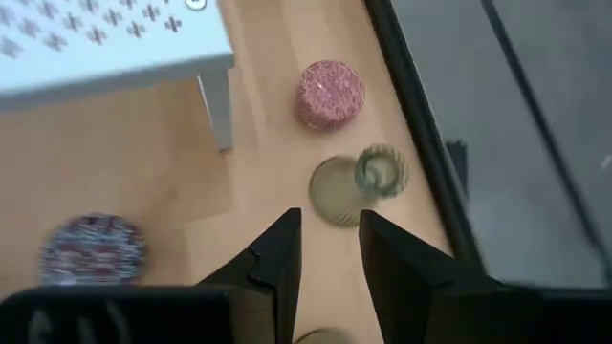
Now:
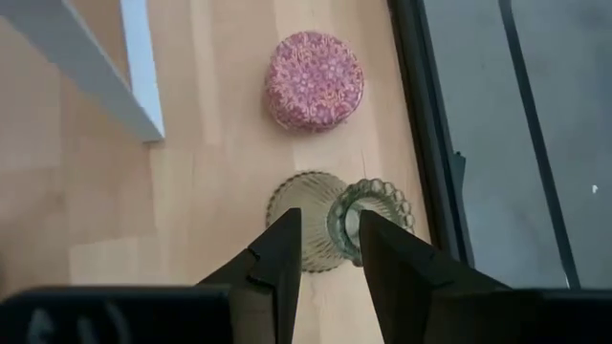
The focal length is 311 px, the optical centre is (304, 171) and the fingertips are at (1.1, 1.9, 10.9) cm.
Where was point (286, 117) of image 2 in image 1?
[315, 119]
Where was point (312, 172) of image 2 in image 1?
[335, 157]
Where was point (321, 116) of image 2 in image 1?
[339, 115]
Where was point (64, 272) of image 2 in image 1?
[183, 244]
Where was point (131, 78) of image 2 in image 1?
[206, 107]
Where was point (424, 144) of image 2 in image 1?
[416, 128]
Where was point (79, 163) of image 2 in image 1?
[181, 169]
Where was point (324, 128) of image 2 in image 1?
[341, 123]
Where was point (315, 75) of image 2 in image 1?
[331, 89]
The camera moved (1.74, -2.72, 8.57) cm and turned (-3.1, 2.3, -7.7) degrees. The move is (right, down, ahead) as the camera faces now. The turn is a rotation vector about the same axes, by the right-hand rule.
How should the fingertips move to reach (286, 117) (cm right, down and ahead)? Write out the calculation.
Match in image 1: (315, 119)
Lens distortion: small
Corrected for the turn = (315, 119) rotated by (3.1, -2.3, 7.7) degrees = (311, 103)
Parallax in x = 311 - 286 = 25 px
Pixels from centre = 311 - 304 = 7 px
Depth = (focal length · move right - pixels from centre · move ahead) / parallax = (311 · 1.74 - 7 · 8.57) / 25 = (541.14 - 59.99) / 25 = 481.15 / 25 = 19.2 cm
Right of the camera = (x - centre x) · depth / focal length = (286 - 304) · 19.2 / 311 = -1.1 cm
Down from the camera = (y - centre y) · depth / focal length = (117 - 171) · 19.2 / 311 = -3.3 cm
From the fingertips = (right, down, depth) - fingertips = (-1.1, -3.3, 19.2) - (1.1, 1.9, 10.9) = (-2.2, -5.2, 8.3) cm
Would closing now pinch that exact spot? no
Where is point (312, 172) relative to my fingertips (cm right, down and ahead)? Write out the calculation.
Match in image 1: (335, 157)
Lens distortion: small
Corrected for the turn = (335, 157) rotated by (3.1, -2.3, 7.7) degrees = (325, 144)
Parallax in y = 144 - 172 = -28 px
Pixels from centre = 144 - 171 = -27 px
Depth = (focal length · move down - pixels from centre · move ahead) / parallax = (311 · (-2.72) - (-27) · 8.57) / (-28) = (-845.92 - (-231.39)) / (-28) = -614.53 / (-28) = 21.9 cm
Right of the camera = (x - centre x) · depth / focal length = (312 - 304) · 21.9 / 311 = 0.6 cm
Down from the camera = (y - centre y) · depth / focal length = (172 - 171) · 21.9 / 311 = 0.1 cm
From the fingertips = (right, down, depth) - fingertips = (0.6, 0.1, 21.9) - (1.1, 1.9, 10.9) = (-0.5, -1.8, 11.0) cm
Would closing now pinch that exact spot? no
